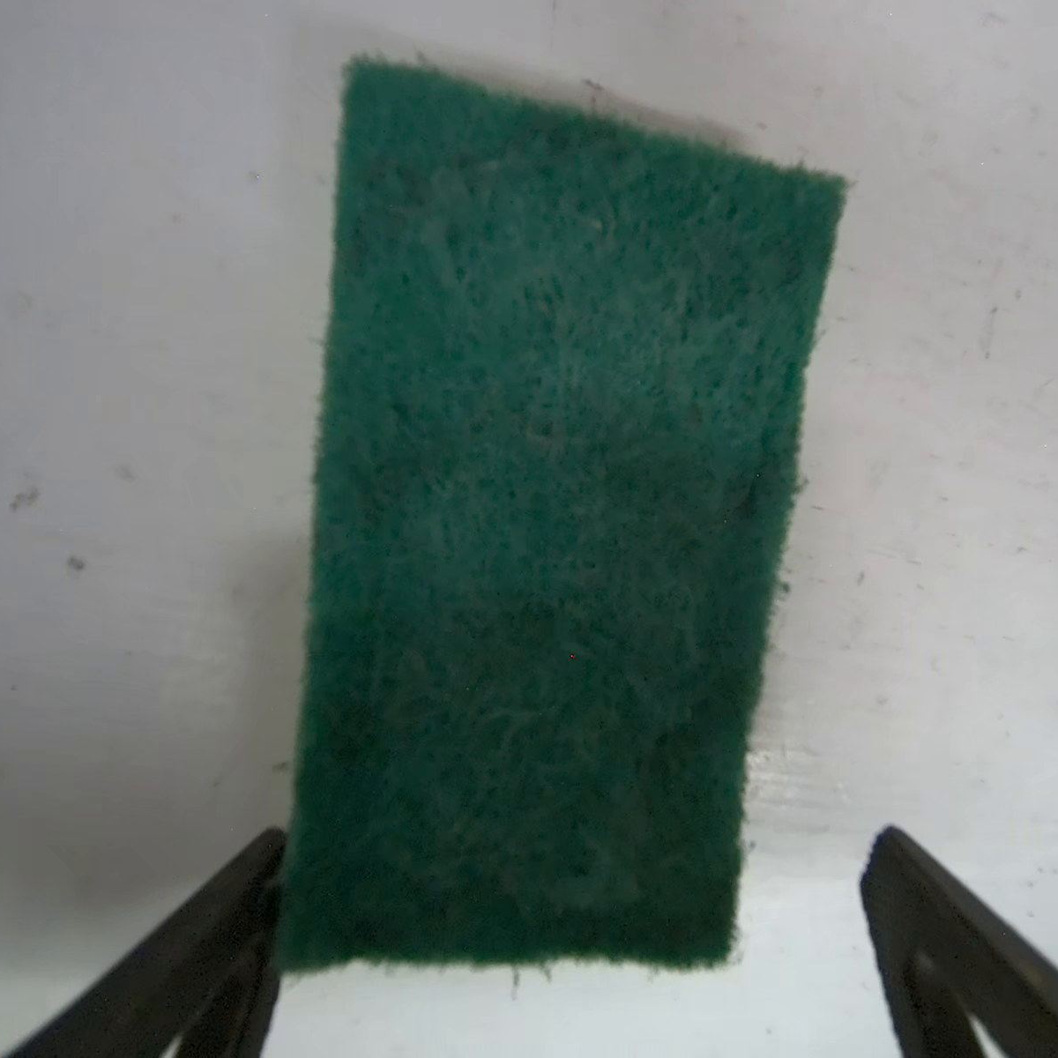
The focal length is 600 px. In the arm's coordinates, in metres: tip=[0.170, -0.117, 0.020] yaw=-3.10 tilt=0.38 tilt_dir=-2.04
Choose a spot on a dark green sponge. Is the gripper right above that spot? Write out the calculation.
Dark green sponge: pixel (552, 512)
Going straight down, the gripper lands at: (556, 798)
Gap right in the picture ≈ -0.004 m
Gap up in the picture ≈ 0.052 m
Picture right, in the arm's axes = (cos(yaw), sin(yaw)) = (cos(-3.10), sin(-3.10)) = (-0.999, -0.042)
Picture up, in the arm's axes = (-sin(yaw), cos(yaw)) = (0.042, -0.999)
Move = gap right × picture right + gap up × picture up = -0.004 × (-0.999, -0.042) + 0.052 × (0.042, -0.999) = (0.006, -0.052) m
New position = tip + move = (0.170, -0.117) + (0.006, -0.052) = (0.176, -0.169) m
Distance to move = √(0.006² + (-0.052)²) = 0.052 m
Lined up (within 0.02 m)? 0.052 ≥ 0.02, so no
